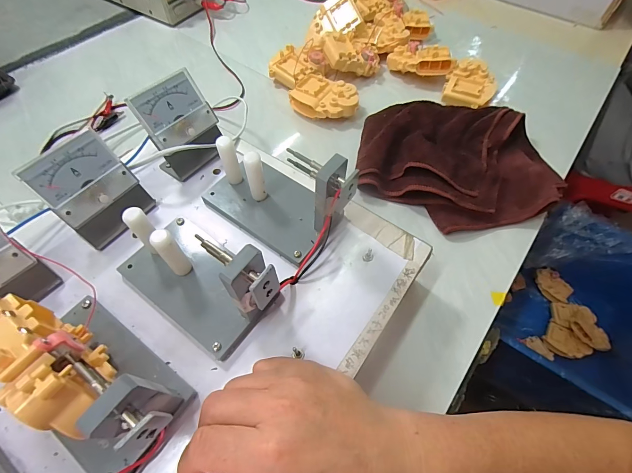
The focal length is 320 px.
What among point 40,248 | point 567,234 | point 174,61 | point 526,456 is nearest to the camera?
point 526,456

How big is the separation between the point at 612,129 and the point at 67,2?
118.2 cm

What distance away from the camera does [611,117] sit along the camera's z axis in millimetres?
704

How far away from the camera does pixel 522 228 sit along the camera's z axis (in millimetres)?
389

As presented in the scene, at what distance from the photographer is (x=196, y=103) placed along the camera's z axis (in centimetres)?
31.4

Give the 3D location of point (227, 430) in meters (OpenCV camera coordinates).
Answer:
(-0.048, 0.106, 0.177)

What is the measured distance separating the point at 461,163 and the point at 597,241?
0.638 metres

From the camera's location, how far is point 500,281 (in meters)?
0.352

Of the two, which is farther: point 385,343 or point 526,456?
point 385,343

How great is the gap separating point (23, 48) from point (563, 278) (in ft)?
4.392

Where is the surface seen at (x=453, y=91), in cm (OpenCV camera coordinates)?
(20.1, -21.3, 47.5)

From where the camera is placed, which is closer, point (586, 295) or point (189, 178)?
point (189, 178)

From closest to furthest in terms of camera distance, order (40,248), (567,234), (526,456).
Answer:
(526,456), (40,248), (567,234)

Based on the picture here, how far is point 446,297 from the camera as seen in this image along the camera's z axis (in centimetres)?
34.2

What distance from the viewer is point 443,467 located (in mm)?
191

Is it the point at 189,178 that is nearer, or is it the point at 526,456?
the point at 526,456

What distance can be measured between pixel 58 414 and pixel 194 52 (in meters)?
0.595

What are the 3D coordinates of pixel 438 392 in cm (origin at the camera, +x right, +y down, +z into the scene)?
(11.1, 14.2, 29.5)

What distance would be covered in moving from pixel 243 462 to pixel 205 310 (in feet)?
0.375

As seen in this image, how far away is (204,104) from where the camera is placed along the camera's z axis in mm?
318

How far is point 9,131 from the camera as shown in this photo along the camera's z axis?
18.31 inches

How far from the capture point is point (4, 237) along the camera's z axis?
0.232 meters

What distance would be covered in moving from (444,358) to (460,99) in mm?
367
